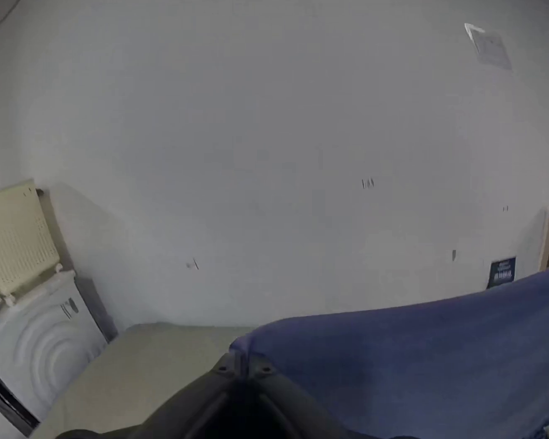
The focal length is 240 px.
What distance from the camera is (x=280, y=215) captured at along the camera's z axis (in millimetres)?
747

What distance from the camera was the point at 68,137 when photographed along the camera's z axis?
74.8cm

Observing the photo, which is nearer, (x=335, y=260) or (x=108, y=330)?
(x=335, y=260)

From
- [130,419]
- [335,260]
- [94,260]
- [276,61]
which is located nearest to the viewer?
[130,419]

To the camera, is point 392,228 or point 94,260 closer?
point 392,228

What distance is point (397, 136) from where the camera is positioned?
64.5cm

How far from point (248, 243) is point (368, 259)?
0.403 metres

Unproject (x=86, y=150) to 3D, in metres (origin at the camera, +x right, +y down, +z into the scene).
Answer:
(-0.761, -0.326, 0.757)

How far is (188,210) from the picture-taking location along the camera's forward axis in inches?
30.65

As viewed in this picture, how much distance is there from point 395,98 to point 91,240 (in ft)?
4.308

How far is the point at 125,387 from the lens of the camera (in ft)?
1.698

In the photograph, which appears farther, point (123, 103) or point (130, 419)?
point (123, 103)

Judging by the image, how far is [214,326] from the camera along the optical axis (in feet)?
2.827

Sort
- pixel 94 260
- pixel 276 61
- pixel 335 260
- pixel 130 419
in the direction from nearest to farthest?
pixel 130 419 < pixel 276 61 < pixel 335 260 < pixel 94 260

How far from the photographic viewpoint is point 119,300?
3.071 ft

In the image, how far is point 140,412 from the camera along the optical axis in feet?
1.409

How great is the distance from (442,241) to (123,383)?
1196 mm

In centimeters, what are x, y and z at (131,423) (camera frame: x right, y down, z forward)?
(-37.9, 54.5, 38.7)

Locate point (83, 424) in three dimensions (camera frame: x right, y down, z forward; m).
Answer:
(-0.558, 0.588, 0.344)

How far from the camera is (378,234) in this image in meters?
0.725

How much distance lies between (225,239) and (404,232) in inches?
23.77

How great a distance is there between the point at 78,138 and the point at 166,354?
974 mm

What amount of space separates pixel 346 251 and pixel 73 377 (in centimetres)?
122.6
